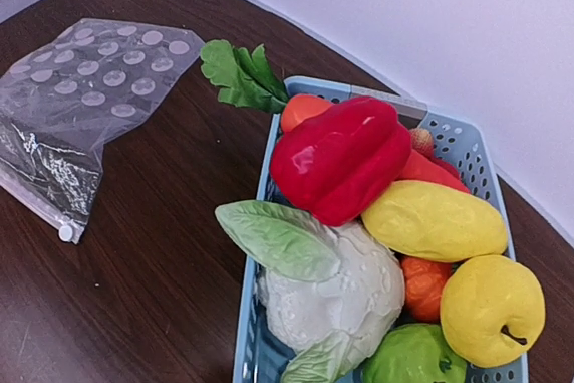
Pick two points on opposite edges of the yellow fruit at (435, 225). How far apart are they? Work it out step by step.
Real size ~ 5.4 cm
Edges: (428, 259), (444, 186)
Size in the image = sqrt((444 - 428)**2 + (259 - 186)**2) = 75 px
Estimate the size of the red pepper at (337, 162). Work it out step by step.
Real size ~ 8.5 cm
Edges: (287, 198), (398, 121)
Size in the image = sqrt((398 - 287)**2 + (198 - 121)**2) = 135 px
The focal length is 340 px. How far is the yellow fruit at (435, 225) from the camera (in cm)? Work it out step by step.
Depth = focal length * real size / size in the image = 340 * 5.4 / 75 = 24.5 cm
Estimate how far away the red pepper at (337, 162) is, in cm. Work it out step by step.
Depth = focal length * real size / size in the image = 340 * 8.5 / 135 = 21.4 cm
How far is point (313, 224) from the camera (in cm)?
22.5
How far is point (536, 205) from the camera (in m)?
0.431
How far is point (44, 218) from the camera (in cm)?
24.9
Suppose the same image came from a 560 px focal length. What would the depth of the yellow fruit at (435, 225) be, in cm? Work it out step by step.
Depth = focal length * real size / size in the image = 560 * 5.4 / 75 = 40.3 cm
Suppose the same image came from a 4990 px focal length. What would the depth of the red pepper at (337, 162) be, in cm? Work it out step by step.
Depth = focal length * real size / size in the image = 4990 * 8.5 / 135 = 314.2 cm
